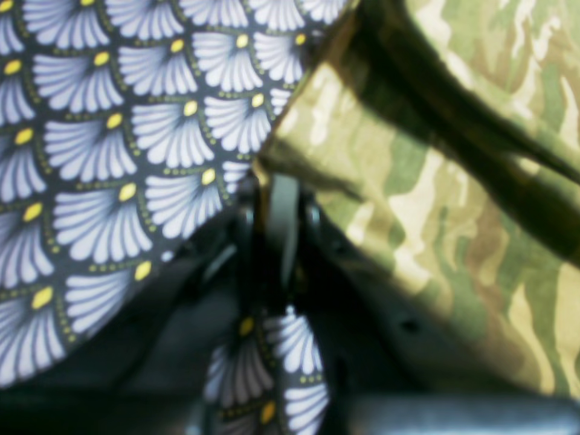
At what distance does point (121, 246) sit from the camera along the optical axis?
0.104m

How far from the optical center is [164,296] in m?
0.066

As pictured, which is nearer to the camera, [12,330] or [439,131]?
[12,330]

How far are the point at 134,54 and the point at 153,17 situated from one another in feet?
0.064

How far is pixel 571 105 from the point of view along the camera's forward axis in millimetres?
183

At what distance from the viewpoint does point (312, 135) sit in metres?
0.125

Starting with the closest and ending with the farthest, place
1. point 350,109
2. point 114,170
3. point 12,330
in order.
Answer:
point 12,330 → point 114,170 → point 350,109

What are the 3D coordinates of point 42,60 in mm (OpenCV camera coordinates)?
(-90, -57, 113)

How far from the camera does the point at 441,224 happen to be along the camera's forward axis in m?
0.133

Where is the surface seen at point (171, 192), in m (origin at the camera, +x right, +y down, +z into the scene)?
(-0.042, -0.009, 0.113)

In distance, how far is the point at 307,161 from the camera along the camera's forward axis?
12.0 centimetres

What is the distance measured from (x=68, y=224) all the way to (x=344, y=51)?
12.9cm

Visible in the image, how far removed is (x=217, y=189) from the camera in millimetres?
118

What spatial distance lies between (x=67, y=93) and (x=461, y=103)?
0.514 ft

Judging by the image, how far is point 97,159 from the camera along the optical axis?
10.9cm

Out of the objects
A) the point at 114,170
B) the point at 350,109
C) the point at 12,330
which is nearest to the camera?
the point at 12,330

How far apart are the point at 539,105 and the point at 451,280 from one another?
11.4 cm

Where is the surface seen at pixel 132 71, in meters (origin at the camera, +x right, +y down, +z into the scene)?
(-0.060, -0.056, 0.121)

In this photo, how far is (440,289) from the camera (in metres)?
0.120

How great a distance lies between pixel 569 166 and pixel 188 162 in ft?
0.525

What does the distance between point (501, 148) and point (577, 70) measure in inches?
3.95

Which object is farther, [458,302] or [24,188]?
[458,302]

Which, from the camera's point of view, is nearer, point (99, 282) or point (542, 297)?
point (99, 282)
